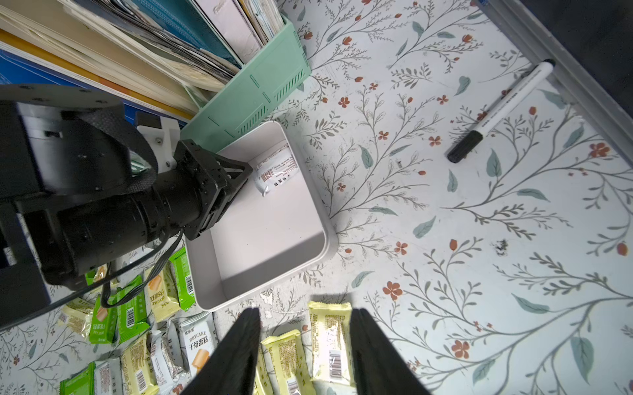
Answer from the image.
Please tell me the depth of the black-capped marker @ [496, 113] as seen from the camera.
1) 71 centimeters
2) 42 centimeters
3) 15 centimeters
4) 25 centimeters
4
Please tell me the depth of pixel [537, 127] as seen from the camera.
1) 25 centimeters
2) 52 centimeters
1
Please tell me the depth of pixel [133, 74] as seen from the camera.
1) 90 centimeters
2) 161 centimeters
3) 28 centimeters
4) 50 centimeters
3
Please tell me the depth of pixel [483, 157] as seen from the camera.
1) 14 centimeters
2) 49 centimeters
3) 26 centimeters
3
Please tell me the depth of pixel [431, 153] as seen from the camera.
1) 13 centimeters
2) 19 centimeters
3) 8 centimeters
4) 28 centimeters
4
